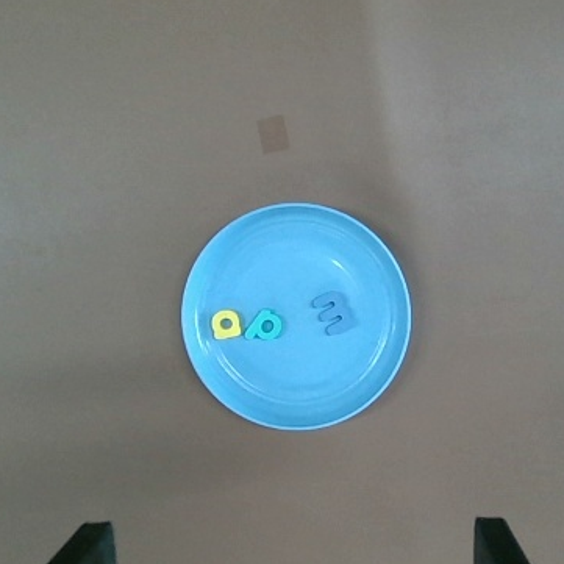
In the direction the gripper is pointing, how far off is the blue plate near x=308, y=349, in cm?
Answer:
38.2 cm
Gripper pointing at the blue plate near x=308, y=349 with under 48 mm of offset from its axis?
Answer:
yes
